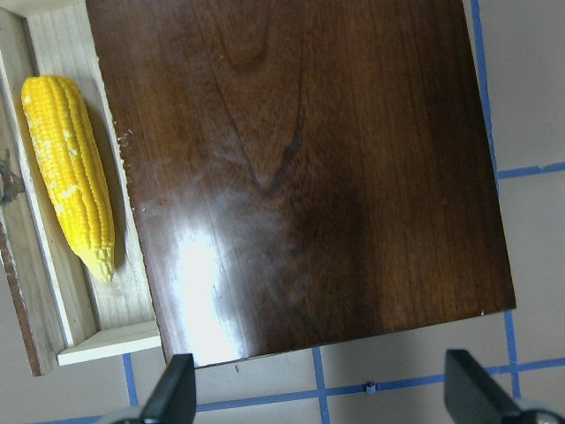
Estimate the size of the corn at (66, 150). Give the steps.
Real span ~ 19.2 cm
Edge pixels: (45, 75), (102, 281)
Span in the image = sqrt((102 - 45)**2 + (281 - 75)**2) = 214 px
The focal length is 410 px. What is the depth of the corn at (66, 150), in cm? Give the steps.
Distance = focal length * real span / span in the image = 410 * 19.2 / 214 = 36.8 cm
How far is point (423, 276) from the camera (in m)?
0.296
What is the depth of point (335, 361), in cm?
51.9
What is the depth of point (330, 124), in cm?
29.1
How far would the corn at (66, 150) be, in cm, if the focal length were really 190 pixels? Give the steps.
Distance = focal length * real span / span in the image = 190 * 19.2 / 214 = 17.0 cm
